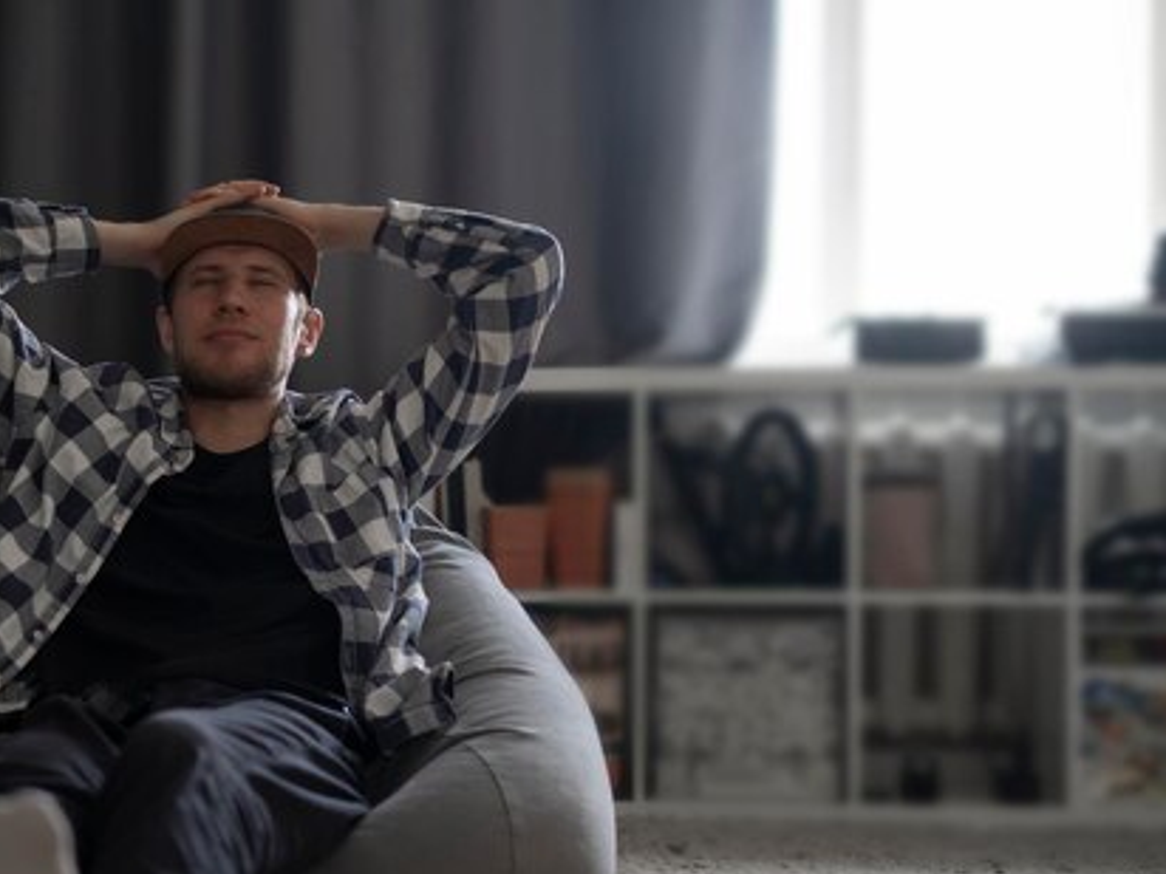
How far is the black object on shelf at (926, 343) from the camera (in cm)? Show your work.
Edges: (854, 340), (984, 340)
Physical span ≈ 24.3 cm
Span in pixels = 984 - 854 = 130 px
Focal length ≈ 1880 px
Depth = focal length * physical span / span in pixels = 1880 * 24.3 / 130 = 351.4 cm
